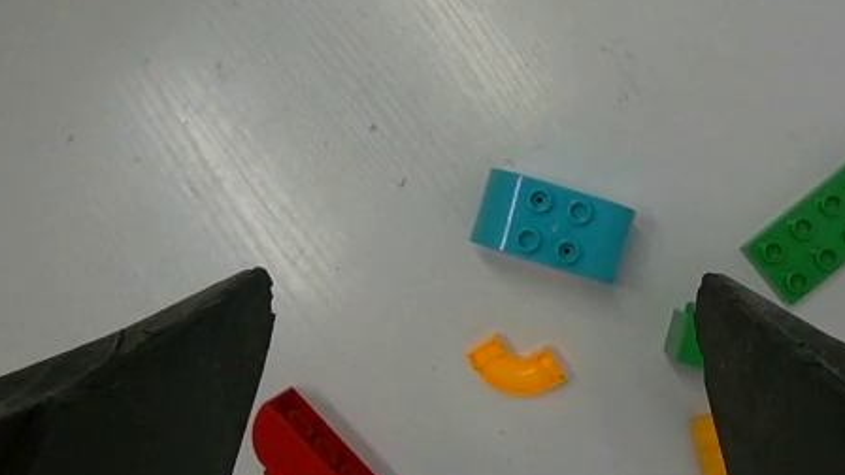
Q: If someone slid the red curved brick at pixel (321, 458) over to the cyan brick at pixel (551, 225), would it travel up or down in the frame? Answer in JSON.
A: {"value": "up"}
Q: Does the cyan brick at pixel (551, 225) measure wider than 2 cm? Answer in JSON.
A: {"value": true}
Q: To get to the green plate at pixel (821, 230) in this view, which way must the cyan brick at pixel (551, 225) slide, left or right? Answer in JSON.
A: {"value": "right"}
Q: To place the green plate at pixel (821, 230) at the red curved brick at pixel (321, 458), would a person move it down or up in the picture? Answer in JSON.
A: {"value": "down"}
